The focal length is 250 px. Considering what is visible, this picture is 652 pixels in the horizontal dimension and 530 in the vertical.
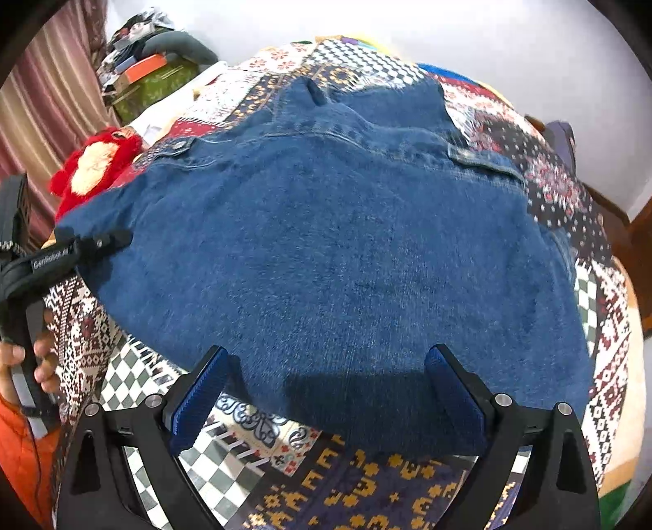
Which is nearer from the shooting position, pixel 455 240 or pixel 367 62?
pixel 455 240

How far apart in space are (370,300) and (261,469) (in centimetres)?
12.7

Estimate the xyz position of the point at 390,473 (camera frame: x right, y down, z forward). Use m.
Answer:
(0.039, 0.125, 0.111)

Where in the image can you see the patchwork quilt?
[366, 491]

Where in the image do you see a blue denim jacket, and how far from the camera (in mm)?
(346,244), 150 mm

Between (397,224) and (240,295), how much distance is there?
105 millimetres

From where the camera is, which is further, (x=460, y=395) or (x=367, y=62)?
(x=367, y=62)

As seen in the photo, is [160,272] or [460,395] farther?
[160,272]

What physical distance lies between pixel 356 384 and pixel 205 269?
0.119 m

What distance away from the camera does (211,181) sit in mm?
186

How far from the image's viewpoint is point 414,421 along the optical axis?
0.341 feet

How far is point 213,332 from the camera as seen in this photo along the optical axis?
13.7 cm

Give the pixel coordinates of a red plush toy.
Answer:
(95, 166)

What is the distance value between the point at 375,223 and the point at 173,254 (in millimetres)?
146

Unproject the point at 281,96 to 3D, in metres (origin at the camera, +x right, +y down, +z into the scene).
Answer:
(-0.046, -0.176, 0.219)

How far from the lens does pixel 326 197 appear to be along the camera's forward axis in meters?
0.163

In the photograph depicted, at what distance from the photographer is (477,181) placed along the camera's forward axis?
166 millimetres

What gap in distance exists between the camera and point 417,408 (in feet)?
0.348

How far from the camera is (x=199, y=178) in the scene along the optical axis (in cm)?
19.2

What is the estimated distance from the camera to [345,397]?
4.51 inches
